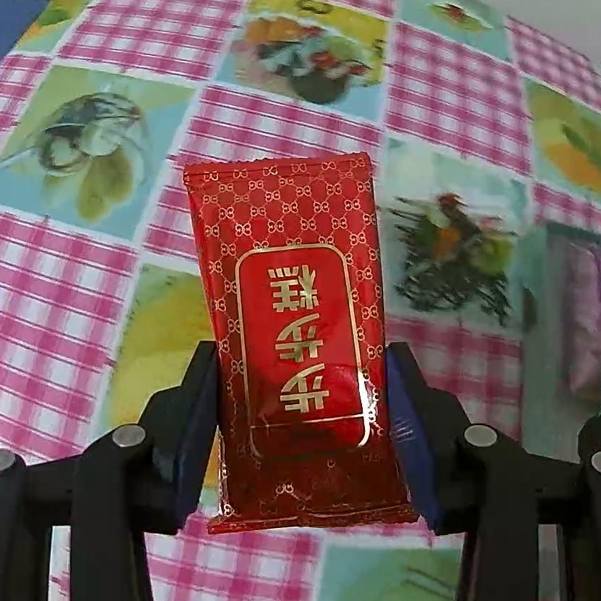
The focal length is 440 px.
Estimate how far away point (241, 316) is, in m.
0.123
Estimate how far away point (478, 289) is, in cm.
25.7
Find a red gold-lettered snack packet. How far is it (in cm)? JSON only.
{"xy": [287, 232], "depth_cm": 13.0}
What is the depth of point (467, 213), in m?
0.278
